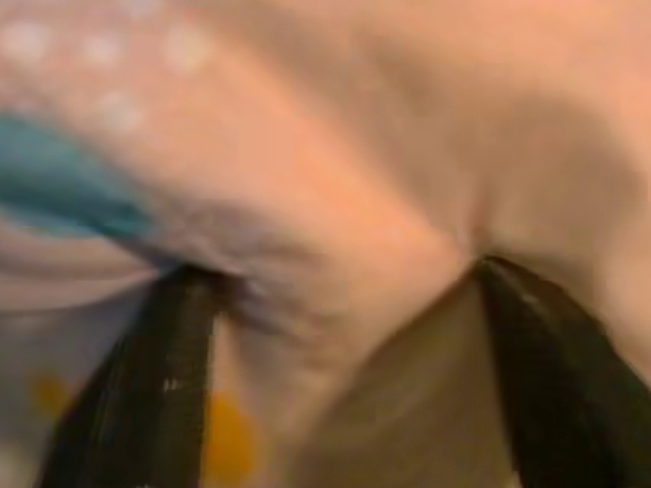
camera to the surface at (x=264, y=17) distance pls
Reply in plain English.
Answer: From where the picture was taken, the surface at (x=264, y=17) is about 9 cm away.
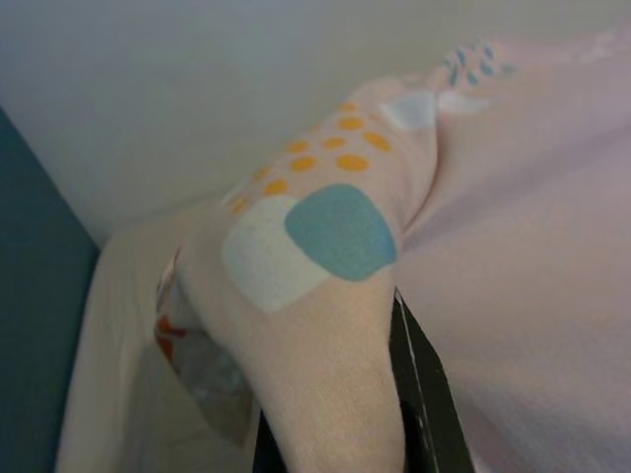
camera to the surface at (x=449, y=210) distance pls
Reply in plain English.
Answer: From where the picture was taken, the surface at (x=449, y=210) is about 12 cm away.
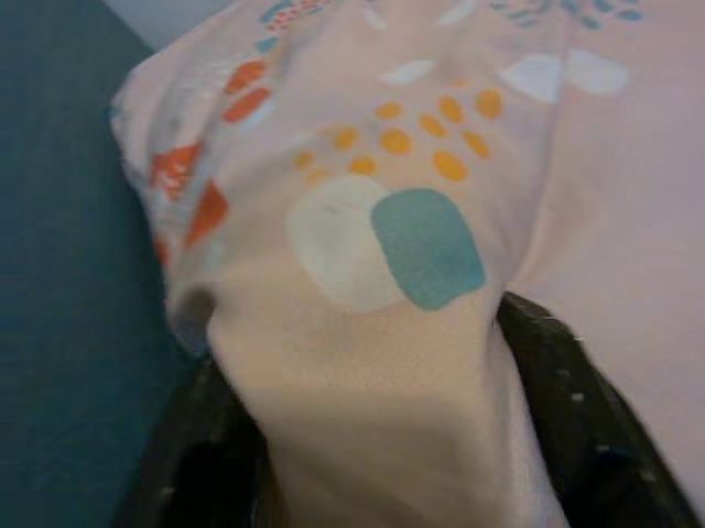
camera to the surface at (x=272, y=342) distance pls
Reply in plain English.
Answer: From where the picture was taken, the surface at (x=272, y=342) is about 7 cm away.
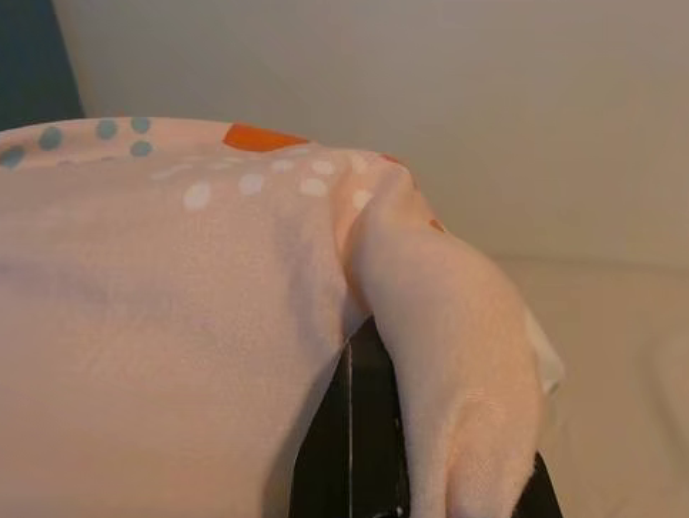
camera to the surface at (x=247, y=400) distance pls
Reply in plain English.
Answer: From where the picture was taken, the surface at (x=247, y=400) is about 10 cm away.
